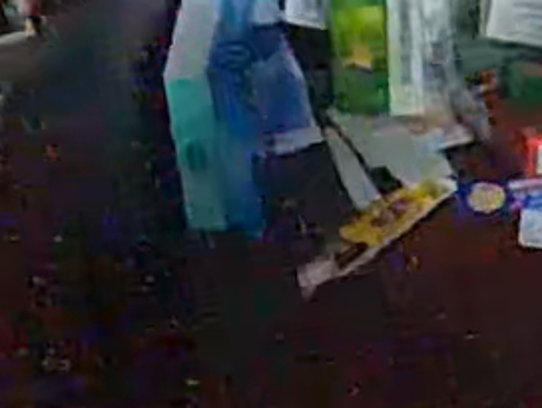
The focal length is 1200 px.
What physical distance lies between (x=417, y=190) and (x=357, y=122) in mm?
83

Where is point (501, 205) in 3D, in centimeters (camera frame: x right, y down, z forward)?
(12.3, 0.1, 63.4)

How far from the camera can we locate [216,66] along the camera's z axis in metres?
0.620

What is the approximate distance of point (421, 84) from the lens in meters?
0.686

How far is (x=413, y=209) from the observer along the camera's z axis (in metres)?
0.631

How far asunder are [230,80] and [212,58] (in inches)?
0.66

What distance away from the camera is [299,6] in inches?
28.00

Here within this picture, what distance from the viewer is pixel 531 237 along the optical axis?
62.7cm

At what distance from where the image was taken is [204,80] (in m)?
0.613

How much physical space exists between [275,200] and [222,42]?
3.43 inches

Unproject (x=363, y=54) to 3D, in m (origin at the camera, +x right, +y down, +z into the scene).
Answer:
(0.051, -0.083, 0.663)

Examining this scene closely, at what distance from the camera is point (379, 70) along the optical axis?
67.3 cm

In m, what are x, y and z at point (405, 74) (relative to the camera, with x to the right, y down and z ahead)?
(0.077, -0.074, 0.683)

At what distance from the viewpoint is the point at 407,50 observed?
2.220ft

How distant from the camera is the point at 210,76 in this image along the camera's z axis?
0.616 m
